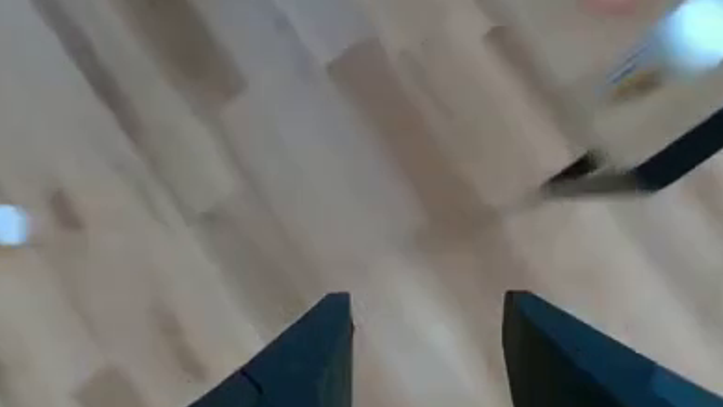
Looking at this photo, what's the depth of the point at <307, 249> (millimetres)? 384 millimetres
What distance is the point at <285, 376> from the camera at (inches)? 2.8 inches
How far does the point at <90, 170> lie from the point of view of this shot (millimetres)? 400 millimetres
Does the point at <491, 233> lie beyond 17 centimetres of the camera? Yes
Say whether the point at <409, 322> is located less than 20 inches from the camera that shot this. Yes
